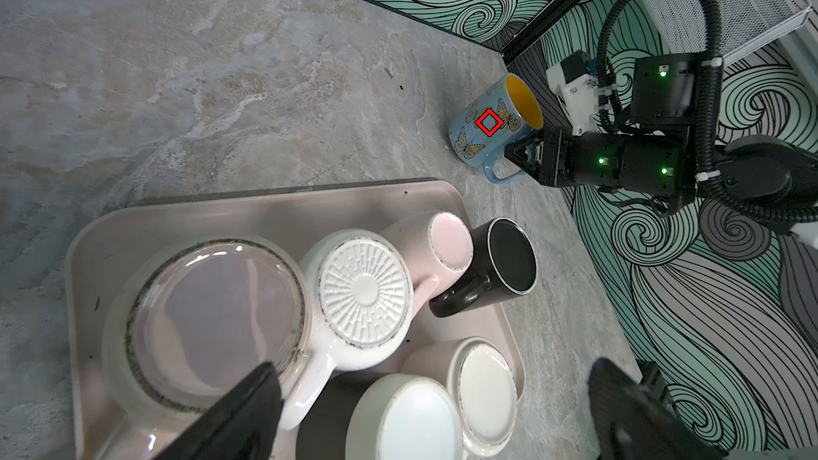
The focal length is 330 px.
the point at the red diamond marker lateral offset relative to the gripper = Right by 3.2 in.
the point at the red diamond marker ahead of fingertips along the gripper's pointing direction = 14.9 in.
